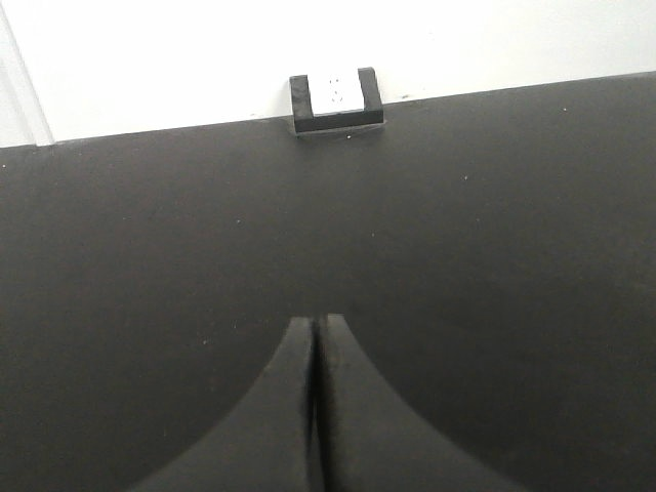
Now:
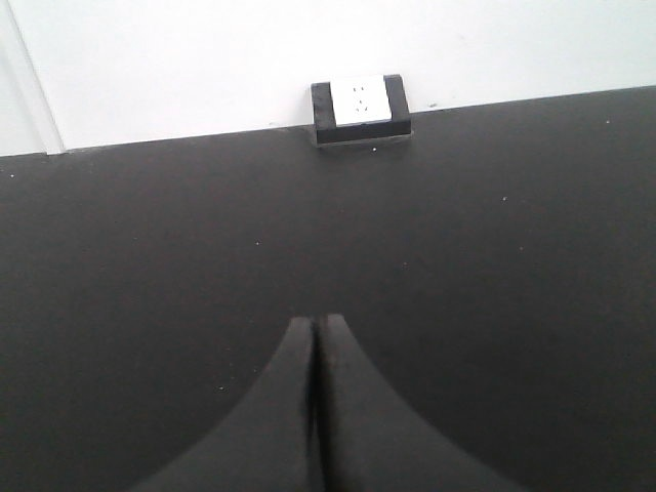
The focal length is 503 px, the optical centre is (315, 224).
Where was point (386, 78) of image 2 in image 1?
[360, 71]
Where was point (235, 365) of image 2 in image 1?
[218, 323]
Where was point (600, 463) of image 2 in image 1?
[533, 390]
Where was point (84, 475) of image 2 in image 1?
[83, 414]
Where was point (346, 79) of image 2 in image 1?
[323, 73]
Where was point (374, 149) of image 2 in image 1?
[348, 136]
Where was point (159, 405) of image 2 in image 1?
[149, 357]
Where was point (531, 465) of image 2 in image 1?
[474, 393]
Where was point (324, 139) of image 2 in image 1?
[302, 129]
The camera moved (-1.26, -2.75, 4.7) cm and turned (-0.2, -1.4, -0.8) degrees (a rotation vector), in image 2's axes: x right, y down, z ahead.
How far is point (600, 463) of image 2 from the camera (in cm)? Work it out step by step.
In image 1: (533, 390)
Lens distortion: small
With the camera's turn undone = (533, 390) rotated by (0.2, 1.4, 0.8) degrees = (545, 393)
Shift in y = 393 − 463 = -70 px
Pixels from centre = 393 − 224 = 169 px
Depth = (focal length × move down − pixels from centre × move ahead) ÷ shift = (503 × (-2.75) − 169 × 4.7) ÷ (-70) = (-1383.25 − 794.3) ÷ (-70) = -2177.55 ÷ (-70) = 31.1 cm
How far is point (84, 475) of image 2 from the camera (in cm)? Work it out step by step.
In image 1: (83, 414)
Lens distortion: small
With the camera's turn undone = (83, 414) rotated by (0.2, 1.4, 0.8) degrees = (95, 407)
Shift in y = 407 − 475 = -68 px
Pixels from centre = 407 − 224 = 183 px
Depth = (focal length × move down − pixels from centre × move ahead) ÷ shift = (503 × (-2.75) − 183 × 4.7) ÷ (-68) = (-1383.25 − 860.1) ÷ (-68) = -2243.35 ÷ (-68) = 33.0 cm
